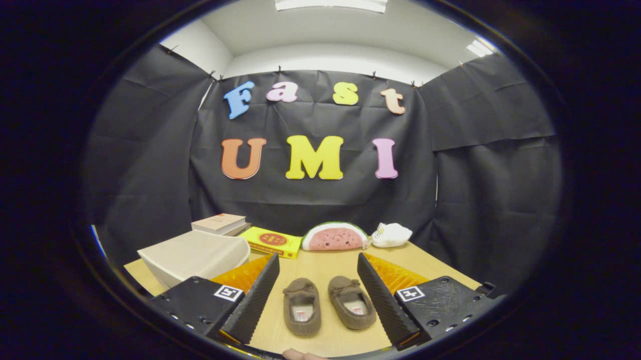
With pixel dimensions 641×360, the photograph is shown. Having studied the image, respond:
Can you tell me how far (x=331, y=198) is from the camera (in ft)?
3.287

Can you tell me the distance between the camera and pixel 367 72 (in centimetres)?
104.2

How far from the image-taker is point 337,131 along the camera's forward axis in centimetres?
102.4

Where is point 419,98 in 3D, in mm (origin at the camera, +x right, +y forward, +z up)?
(822, 1027, 840)

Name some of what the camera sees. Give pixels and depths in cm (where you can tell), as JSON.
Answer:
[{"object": "pale storage box", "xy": [192, 255]}, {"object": "small white plush toy", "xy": [391, 234], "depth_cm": 67.5}, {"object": "watermelon-shaped cushion", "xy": [334, 237], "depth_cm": 67.1}, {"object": "light wooden table", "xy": [320, 262], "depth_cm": 56.2}, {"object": "yellow box", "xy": [271, 242], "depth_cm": 61.0}]

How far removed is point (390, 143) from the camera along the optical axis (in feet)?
3.368

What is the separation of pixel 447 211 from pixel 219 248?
1.256m

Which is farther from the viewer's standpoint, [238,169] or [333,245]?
[238,169]

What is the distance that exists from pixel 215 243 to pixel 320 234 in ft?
1.438

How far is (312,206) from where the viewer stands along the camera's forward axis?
3.245 ft

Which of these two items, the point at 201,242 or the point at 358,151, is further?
the point at 358,151

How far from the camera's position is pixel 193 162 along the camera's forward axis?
853mm

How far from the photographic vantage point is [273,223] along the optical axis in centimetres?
96.4

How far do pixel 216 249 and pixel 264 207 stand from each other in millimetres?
609

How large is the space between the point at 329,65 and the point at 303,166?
3.446ft

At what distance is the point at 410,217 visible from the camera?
101.2 centimetres

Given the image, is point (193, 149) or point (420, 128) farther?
point (420, 128)

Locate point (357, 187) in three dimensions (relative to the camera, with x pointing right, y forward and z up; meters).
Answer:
(0.202, 1.007, -0.035)
